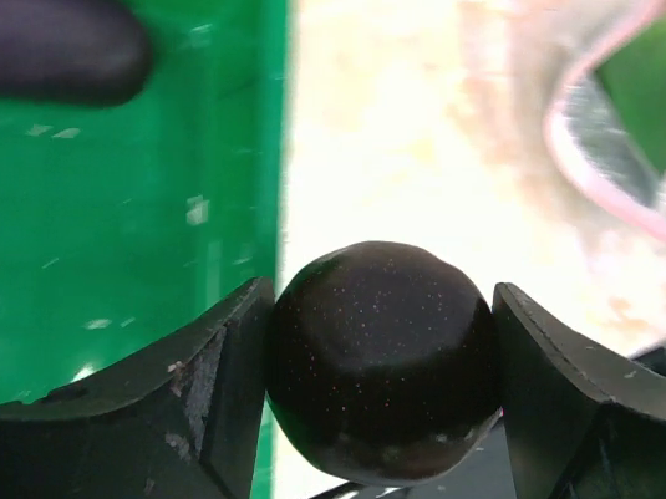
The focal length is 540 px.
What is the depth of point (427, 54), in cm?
30.9
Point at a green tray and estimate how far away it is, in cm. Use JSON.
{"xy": [59, 225], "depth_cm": 21.4}
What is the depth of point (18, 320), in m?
0.208
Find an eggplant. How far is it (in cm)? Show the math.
Position in the image: (381, 351)
Edge pixels: (382, 242), (382, 484)
Size in the image = 484 - 242 = 242 px
True size ~ 5.8 cm
Depth = focal length * true size / size in the image = 540 * 5.8 / 242 = 12.9 cm
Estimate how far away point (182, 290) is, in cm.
23.8
